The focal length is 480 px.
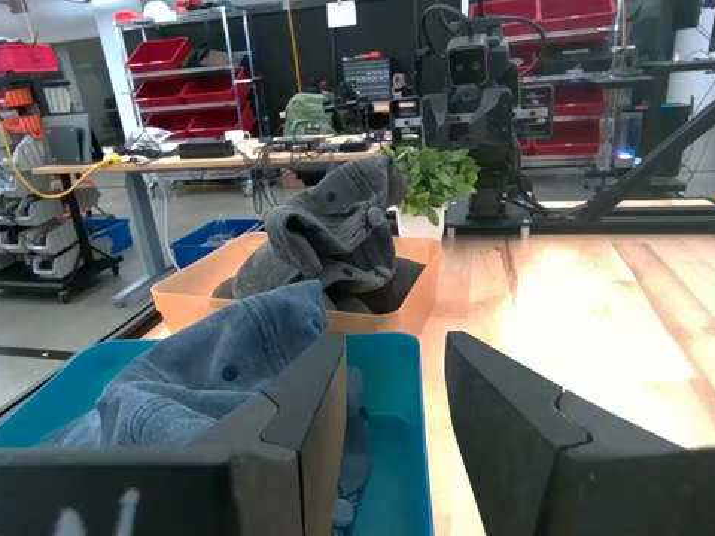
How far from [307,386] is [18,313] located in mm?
3339

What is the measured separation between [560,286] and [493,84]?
245 mm

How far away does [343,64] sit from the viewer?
4505 millimetres

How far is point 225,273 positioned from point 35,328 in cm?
256.6

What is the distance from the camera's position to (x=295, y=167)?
2.159m

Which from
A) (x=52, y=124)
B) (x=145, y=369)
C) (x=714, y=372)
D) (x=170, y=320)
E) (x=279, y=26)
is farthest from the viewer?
(x=279, y=26)

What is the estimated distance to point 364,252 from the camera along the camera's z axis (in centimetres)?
40.9

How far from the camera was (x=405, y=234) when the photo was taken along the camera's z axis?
66.3cm

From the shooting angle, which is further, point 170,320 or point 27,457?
point 170,320

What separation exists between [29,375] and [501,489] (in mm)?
2552

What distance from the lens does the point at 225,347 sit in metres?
0.295

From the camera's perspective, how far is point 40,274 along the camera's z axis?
2.841m

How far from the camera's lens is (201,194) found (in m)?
4.731

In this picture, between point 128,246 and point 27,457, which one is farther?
point 128,246

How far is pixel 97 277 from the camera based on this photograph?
319.3 cm

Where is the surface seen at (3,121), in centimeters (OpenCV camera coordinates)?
(-186.8, -77.4, 251.3)

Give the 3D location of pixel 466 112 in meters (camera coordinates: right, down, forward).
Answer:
(0.123, -0.176, 0.546)

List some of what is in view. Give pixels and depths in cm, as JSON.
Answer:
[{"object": "grey hat", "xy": [328, 240], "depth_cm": 37.5}, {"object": "denim hat", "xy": [209, 378], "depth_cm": 28.5}]
